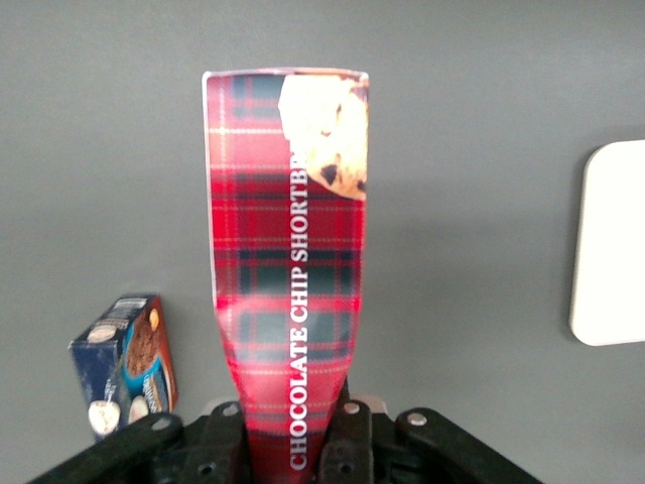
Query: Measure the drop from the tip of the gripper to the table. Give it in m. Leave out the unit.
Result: 0.312
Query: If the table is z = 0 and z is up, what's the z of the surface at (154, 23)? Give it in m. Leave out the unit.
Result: 0.000
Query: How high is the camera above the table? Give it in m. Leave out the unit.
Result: 0.457
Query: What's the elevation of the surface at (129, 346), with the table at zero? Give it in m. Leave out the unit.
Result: 0.081
